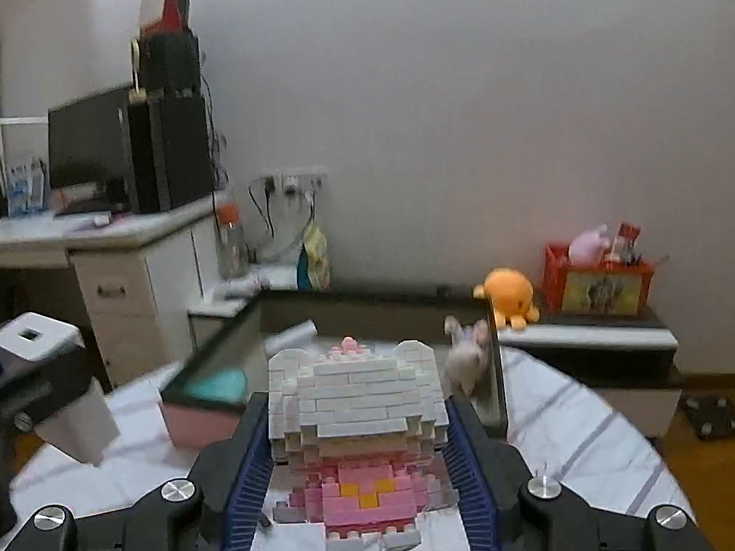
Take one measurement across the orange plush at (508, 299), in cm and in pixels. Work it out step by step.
Physical size ≈ 17.3 cm
Opposite edges: (490, 272), (526, 324)
Apparent size = √((526 - 490)² + (324 - 272)²) = 63 px
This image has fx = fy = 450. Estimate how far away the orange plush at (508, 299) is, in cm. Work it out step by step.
Distance = focal length × physical size / apparent size = 450 × 17.3 / 63 = 123.6 cm
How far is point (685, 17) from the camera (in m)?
0.954
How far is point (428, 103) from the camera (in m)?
1.288
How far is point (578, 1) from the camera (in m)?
1.046
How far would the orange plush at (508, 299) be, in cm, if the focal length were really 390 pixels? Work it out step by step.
Distance = focal length × physical size / apparent size = 390 × 17.3 / 63 = 107.1 cm
